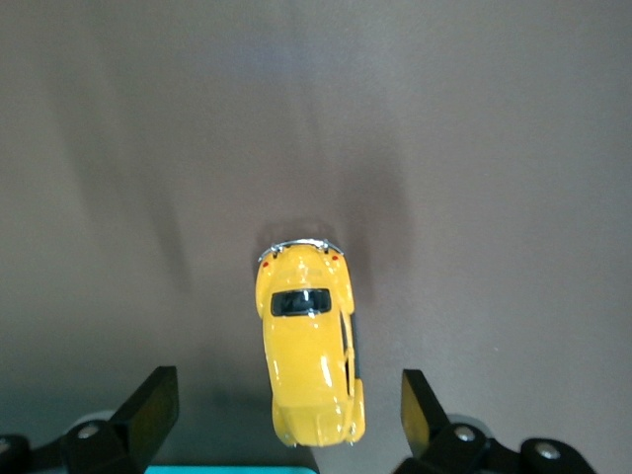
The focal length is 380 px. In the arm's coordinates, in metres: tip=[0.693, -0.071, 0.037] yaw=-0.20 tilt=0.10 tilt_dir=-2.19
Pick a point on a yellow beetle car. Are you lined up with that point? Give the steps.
Yellow beetle car: pixel (307, 346)
Spot straight below the gripper: (294, 372)
Offset right in the image ≈ 0.006 m
Offset up in the image ≈ 0.012 m
Image right, in the arm's axes = (cos(yaw), sin(yaw)) = (cos(-0.20), sin(-0.20)) = (0.980, -0.199)
Image up, in the arm's axes = (-sin(yaw), cos(yaw)) = (0.199, 0.980)
Move = offset right × image right + offset up × image up = 0.006 × (0.980, -0.199) + 0.012 × (0.199, 0.980) = (0.008, 0.011) m
New position = tip + move = (0.693, -0.071) + (0.008, 0.011) = (0.701, -0.060) m
Length of the move = √(0.008² + 0.011²) = 0.014 m
Lined up (within 0.02 m)? 0.014 < 0.02, so yes
